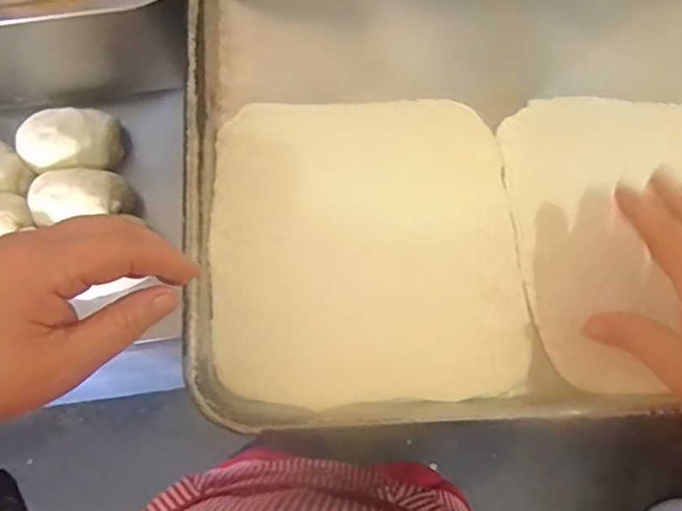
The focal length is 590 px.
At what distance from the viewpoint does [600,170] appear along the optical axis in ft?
1.217

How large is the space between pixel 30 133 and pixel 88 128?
0.158 feet

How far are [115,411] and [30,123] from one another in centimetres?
89.1

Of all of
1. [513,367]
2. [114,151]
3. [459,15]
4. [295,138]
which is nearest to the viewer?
[513,367]

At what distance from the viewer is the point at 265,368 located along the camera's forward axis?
349 mm

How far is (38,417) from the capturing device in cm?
119.8

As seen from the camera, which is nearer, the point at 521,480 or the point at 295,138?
the point at 295,138

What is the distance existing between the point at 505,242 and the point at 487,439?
105.7 cm

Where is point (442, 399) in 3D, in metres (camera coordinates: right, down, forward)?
(0.059, 0.083, 0.341)

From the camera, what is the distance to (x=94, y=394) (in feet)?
3.528

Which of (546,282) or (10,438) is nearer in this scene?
(546,282)

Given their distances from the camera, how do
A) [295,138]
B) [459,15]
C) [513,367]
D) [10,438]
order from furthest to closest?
[10,438]
[459,15]
[295,138]
[513,367]

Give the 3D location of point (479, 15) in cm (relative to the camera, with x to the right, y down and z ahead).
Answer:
(10.4, -18.1, 44.2)

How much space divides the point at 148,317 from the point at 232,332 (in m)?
0.079

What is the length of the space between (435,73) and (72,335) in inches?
11.95

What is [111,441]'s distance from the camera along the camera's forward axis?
125.1 centimetres

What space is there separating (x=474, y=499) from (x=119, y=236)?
3.864ft

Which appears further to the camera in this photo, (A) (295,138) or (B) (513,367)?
(A) (295,138)

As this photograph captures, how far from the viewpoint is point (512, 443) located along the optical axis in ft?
4.191

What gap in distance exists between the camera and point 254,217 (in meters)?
0.367

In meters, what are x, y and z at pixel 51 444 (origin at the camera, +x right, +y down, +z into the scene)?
(-0.585, 0.383, 1.215)

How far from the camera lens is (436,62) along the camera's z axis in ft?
1.421

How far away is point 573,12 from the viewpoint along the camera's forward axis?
439 mm
